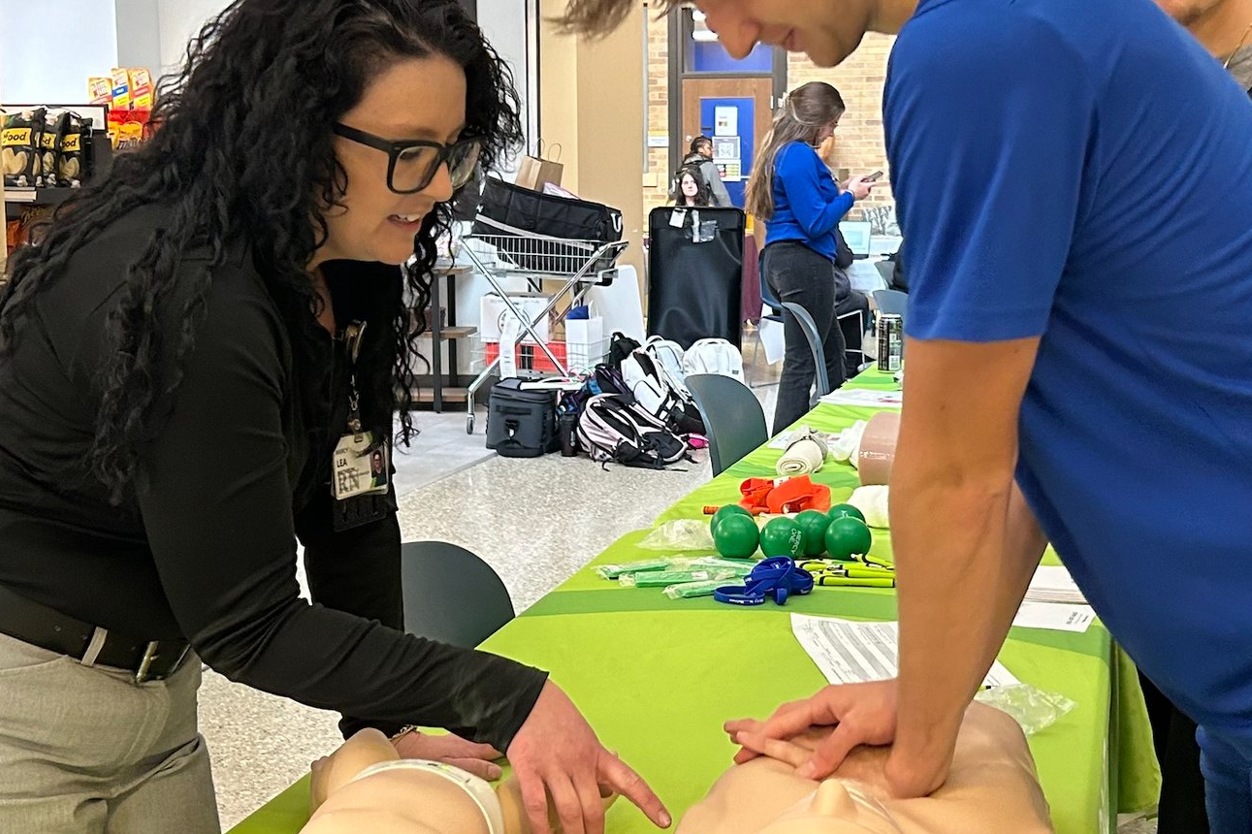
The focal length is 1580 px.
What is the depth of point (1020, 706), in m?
1.812
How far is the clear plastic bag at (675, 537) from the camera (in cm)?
264.5
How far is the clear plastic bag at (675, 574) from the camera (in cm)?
239.1
